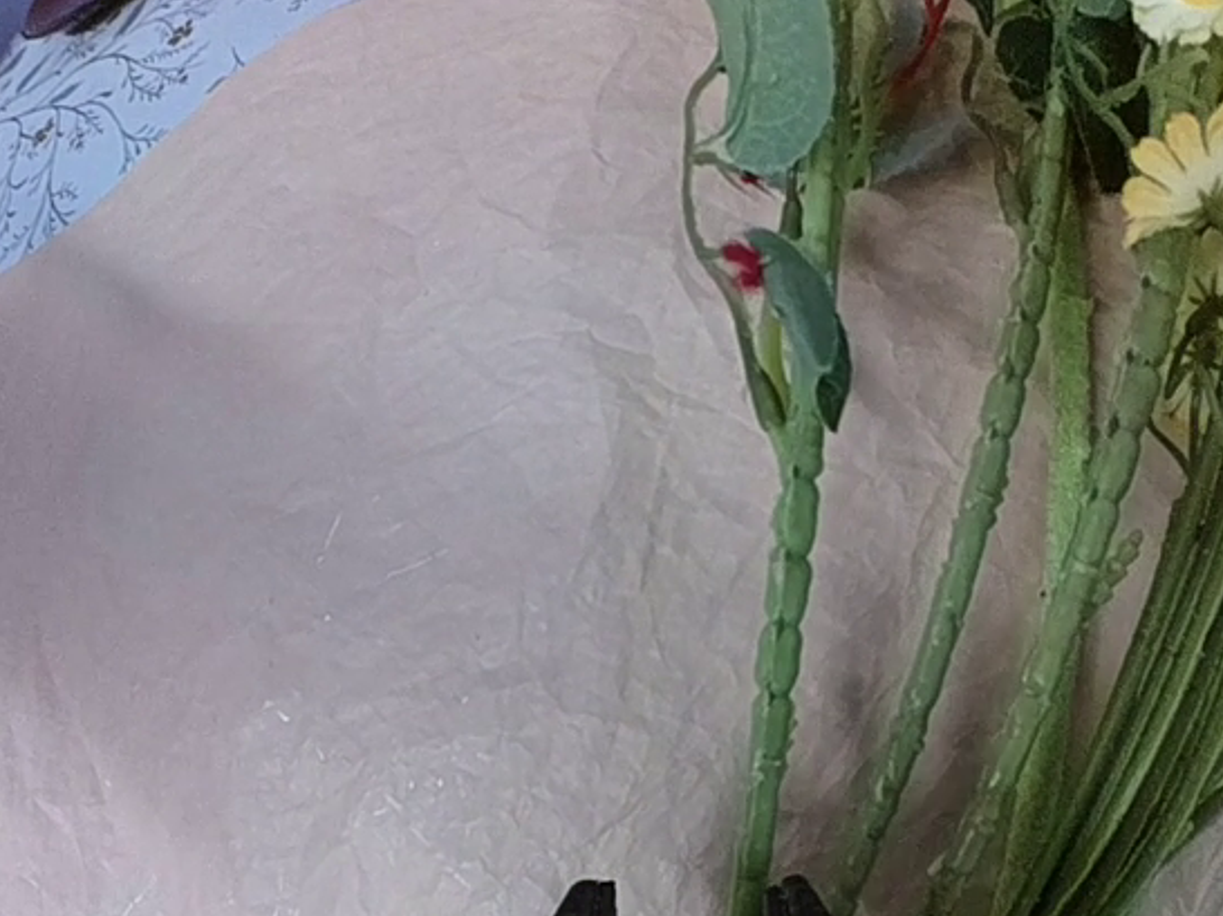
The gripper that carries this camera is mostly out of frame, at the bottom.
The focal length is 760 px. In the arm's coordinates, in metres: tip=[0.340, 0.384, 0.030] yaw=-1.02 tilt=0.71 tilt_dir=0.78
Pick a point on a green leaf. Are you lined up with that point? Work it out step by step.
Green leaf: at (776, 30)
Spot straight below the gripper: (710, 881)
Offset right in the image ≈ 0.022 m
Offset up in the image ≈ 0.119 m
Image right, in the arm's axes = (cos(yaw), sin(yaw)) = (cos(-1.02), sin(-1.02)) = (0.523, -0.852)
Image up, in the arm's axes = (-sin(yaw), cos(yaw)) = (0.852, 0.523)
Move = offset right * image right + offset up * image up = 0.022 * (0.523, -0.852) + 0.119 * (0.852, 0.523) = (0.113, 0.043) m
Target = tip + move = (0.340, 0.384) + (0.113, 0.043) = (0.453, 0.427) m
Length of the move = sqrt(0.113^2 + 0.043^2) = 0.121 m
Lined up (within 0.02 m)? 0.121 >= 0.02, so no
